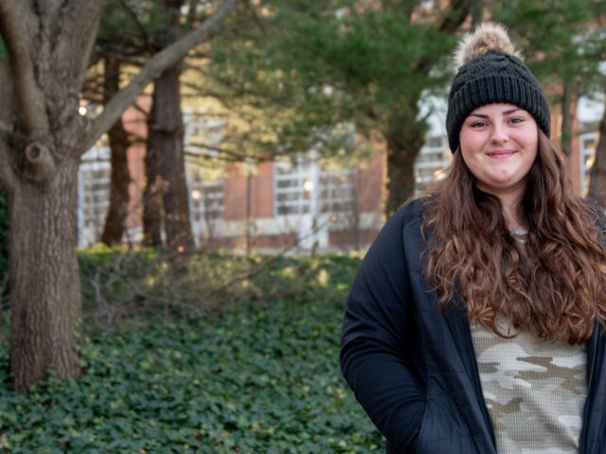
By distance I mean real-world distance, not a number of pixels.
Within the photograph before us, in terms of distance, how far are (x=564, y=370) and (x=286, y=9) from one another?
8.79 m

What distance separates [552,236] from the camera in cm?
239

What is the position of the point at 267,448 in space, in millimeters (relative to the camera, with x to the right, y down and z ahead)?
(-220, 1379, 5770)

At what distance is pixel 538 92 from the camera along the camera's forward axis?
8.19ft

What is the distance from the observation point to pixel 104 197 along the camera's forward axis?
21.8 meters

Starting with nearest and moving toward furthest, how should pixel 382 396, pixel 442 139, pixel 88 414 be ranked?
pixel 382 396
pixel 88 414
pixel 442 139

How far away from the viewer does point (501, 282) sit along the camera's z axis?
7.57 feet

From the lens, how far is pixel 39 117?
6422 mm

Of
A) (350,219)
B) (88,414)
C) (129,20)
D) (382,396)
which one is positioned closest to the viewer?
(382,396)

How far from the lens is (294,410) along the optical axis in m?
6.70

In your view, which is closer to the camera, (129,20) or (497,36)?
(497,36)

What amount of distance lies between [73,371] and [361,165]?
12113 millimetres

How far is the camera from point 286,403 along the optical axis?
689 cm

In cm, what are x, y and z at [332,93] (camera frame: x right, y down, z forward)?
(37, -168, 1162)

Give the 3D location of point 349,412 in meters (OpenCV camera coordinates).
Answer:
(0.34, 1.34, 6.70)

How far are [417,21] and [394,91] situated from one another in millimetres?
1012

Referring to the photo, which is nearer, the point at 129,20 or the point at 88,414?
the point at 88,414

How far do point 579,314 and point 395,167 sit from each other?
40.3ft

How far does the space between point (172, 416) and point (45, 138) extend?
212 centimetres

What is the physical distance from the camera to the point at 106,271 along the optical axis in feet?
30.5

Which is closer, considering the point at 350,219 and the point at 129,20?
the point at 129,20

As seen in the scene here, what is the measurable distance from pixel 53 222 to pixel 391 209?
7.76m

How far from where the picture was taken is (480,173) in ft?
7.97
